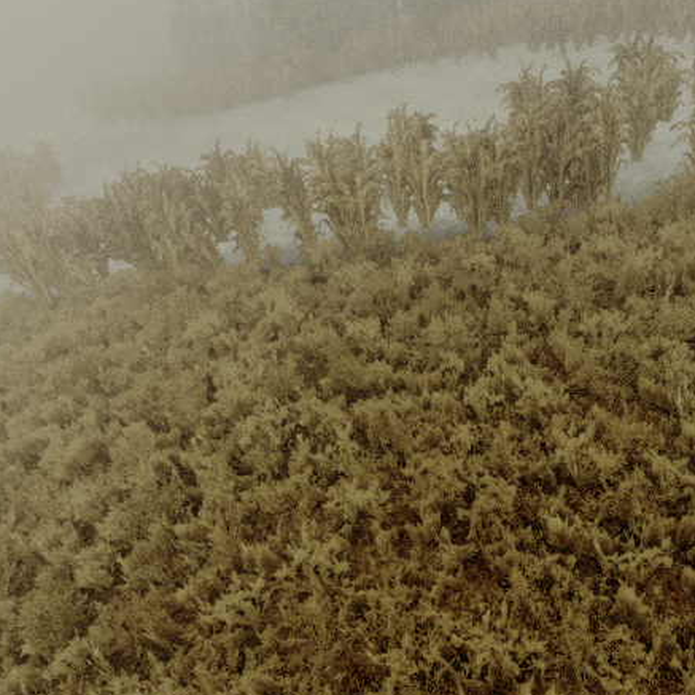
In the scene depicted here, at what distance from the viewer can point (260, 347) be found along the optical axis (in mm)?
7682

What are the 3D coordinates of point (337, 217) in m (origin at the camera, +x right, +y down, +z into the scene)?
(-0.18, -2.35, 8.99)

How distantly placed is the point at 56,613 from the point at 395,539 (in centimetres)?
331

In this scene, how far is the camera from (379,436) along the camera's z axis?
5541mm

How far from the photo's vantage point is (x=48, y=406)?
7.72 m

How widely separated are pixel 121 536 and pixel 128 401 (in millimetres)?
2430

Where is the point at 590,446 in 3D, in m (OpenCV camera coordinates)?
(2.32, 0.93, 4.95)

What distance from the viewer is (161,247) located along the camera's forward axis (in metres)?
9.80

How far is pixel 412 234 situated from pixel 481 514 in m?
5.58

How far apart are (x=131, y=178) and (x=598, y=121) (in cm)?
1098

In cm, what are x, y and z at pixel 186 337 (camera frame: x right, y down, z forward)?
(-256, -17, 807)

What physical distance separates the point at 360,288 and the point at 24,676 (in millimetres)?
5911

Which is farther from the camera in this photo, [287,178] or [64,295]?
[64,295]

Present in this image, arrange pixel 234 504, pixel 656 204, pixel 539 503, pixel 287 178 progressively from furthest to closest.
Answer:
pixel 287 178 > pixel 656 204 > pixel 234 504 > pixel 539 503

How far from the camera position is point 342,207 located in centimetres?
895

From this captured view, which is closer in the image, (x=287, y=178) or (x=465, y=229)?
(x=465, y=229)

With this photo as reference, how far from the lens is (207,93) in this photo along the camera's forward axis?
25501 millimetres

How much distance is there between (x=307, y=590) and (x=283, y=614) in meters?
0.28

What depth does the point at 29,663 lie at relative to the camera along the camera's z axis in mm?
4741

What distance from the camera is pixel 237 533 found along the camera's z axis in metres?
5.23

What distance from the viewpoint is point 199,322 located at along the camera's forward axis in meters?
8.34

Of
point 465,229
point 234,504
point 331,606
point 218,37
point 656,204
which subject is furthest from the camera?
point 218,37

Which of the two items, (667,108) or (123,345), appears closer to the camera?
(123,345)
